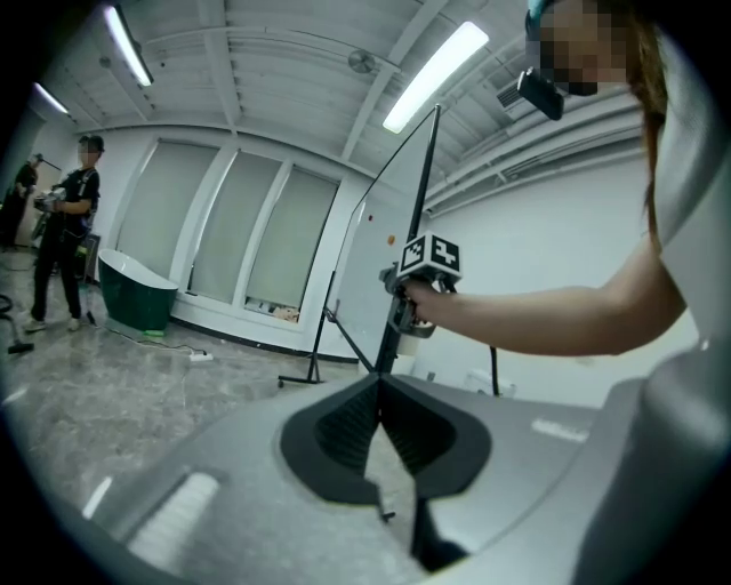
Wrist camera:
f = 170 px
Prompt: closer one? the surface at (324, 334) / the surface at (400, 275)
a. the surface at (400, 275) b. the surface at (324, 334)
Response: a

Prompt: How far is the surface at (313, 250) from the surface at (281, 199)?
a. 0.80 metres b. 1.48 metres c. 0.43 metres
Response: a

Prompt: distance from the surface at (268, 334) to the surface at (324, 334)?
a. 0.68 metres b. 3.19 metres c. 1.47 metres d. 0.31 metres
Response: a

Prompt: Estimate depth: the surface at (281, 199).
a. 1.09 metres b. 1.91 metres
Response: b

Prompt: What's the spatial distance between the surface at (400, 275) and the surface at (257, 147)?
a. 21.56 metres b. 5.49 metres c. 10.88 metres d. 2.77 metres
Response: d

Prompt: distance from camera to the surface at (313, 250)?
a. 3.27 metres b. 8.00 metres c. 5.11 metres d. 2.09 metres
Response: d

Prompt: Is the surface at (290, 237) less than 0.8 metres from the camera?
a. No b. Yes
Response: a

